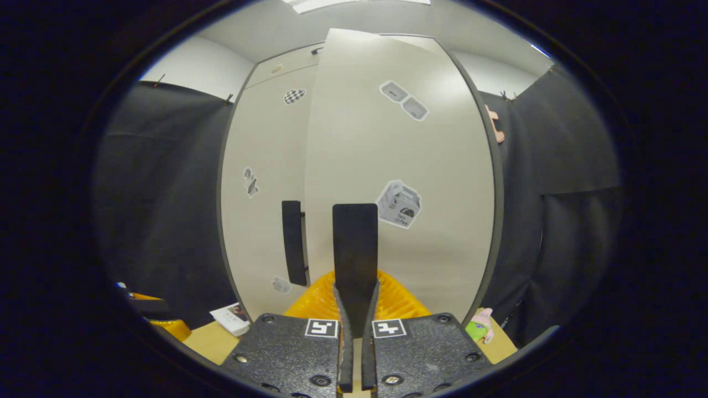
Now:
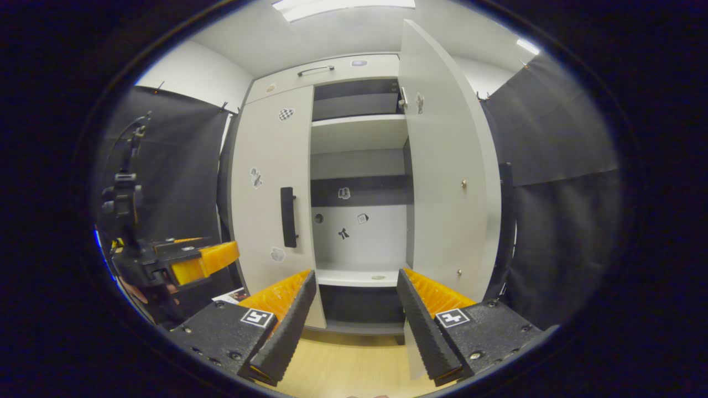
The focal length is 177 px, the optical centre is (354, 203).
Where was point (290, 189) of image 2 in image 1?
[296, 203]
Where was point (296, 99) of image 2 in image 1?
[309, 78]
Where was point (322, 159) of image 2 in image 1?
hidden
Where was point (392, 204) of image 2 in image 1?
hidden
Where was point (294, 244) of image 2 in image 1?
[303, 280]
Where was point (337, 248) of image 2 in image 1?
hidden
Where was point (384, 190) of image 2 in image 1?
hidden
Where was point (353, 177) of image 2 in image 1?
hidden
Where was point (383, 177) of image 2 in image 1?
hidden
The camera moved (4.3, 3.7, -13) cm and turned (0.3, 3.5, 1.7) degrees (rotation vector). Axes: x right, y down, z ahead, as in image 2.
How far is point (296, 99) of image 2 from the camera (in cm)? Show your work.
Match in image 1: (309, 78)
Lens distortion: too large to triangulate
Depth: about 40.0 cm
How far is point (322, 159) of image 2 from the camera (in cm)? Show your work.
Match in image 1: hidden, so can't triangulate
Depth: about 65.7 cm
